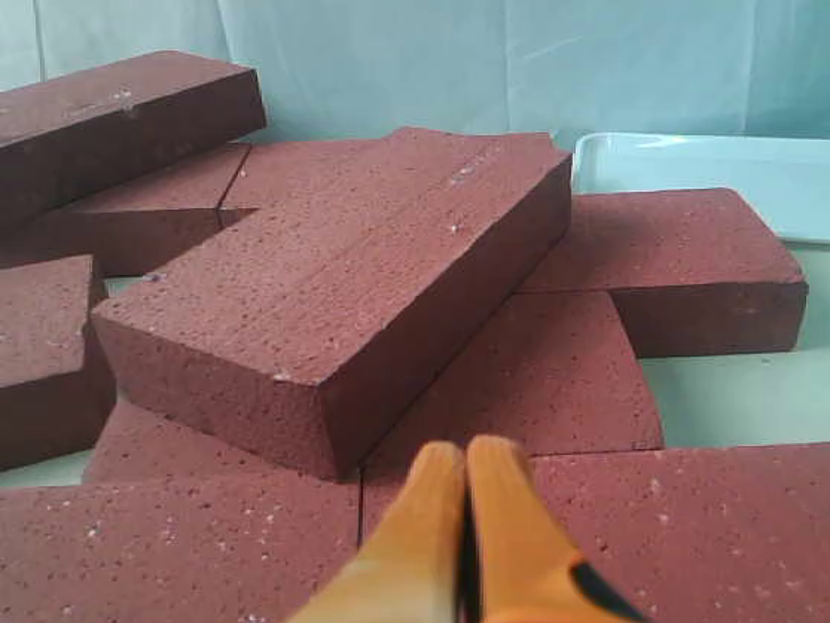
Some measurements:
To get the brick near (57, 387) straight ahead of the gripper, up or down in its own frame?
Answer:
Down
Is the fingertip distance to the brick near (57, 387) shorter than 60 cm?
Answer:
Yep
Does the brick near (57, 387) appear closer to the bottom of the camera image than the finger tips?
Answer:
Nope
